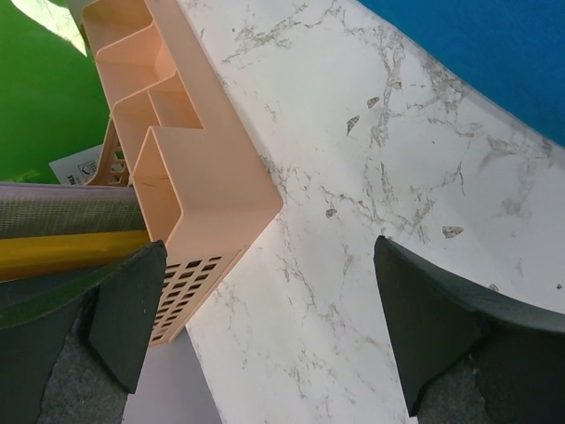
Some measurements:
What lateral correction lines the TCP up with the blue cloth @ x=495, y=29? In mm, please. Digits only. Positive means right.
=> +104
What's the depth to the blue cloth? In mm, please. Digits only.
=> 165
